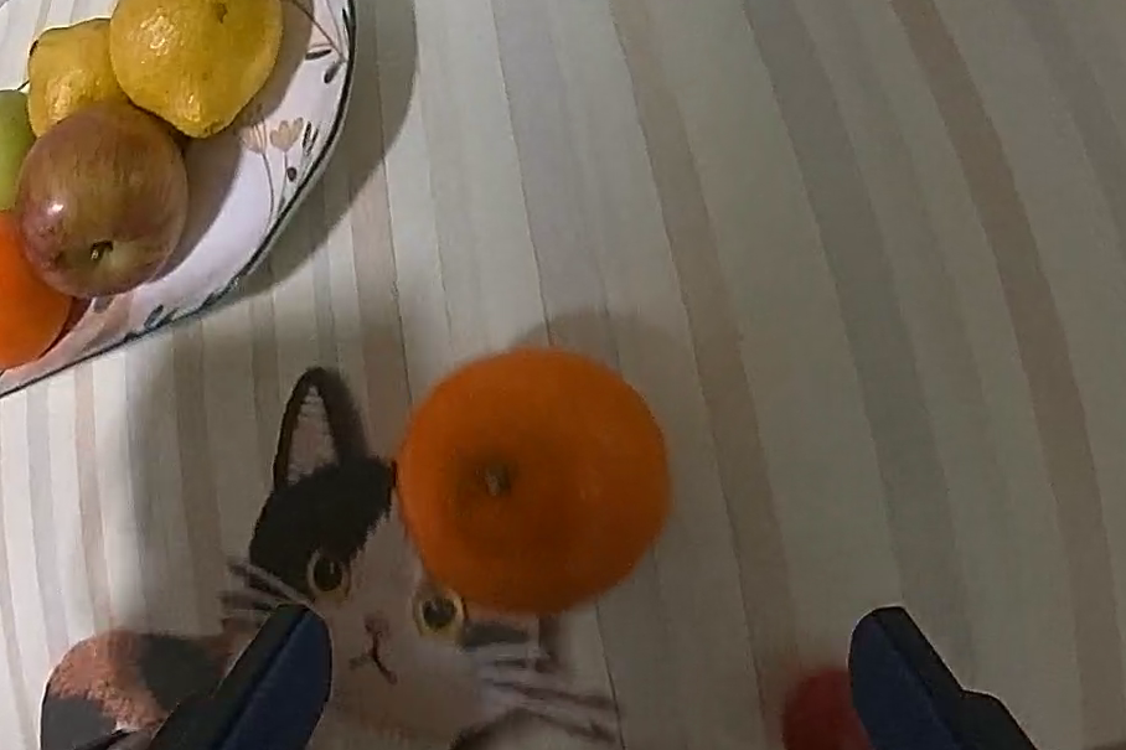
Prompt: If a laser pointer held at the lemon seen at 196,29 put its dot on the orange seen at 533,459, in which direction across the image was it shining, right or left?
Response: right

Prompt: Using screen coordinates where y increases downward, is the dy needed to move a cursor from the lemon seen at 196,29 to the orange seen at 533,459 negative or positive?
Response: positive

Prompt: Does nudging the orange seen at 533,459 toward the right edge of the picture mean closing in on the red apple seen at 99,196 sideways?
Response: no

Prompt: Would taping a card over the right half of the image leave the lemon seen at 196,29 mostly uncovered?
Response: yes

